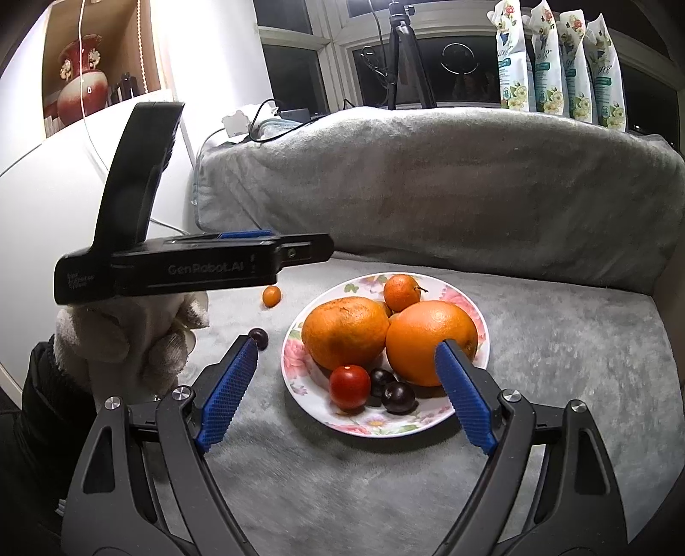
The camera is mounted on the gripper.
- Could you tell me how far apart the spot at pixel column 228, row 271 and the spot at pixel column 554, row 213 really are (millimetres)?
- 310 mm
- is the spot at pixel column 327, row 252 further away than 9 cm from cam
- yes
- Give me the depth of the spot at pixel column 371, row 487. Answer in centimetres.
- 13 cm
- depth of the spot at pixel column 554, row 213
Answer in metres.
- 0.22 m
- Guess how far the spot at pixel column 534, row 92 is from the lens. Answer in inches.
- 11 in
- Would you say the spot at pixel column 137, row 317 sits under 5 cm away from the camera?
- no
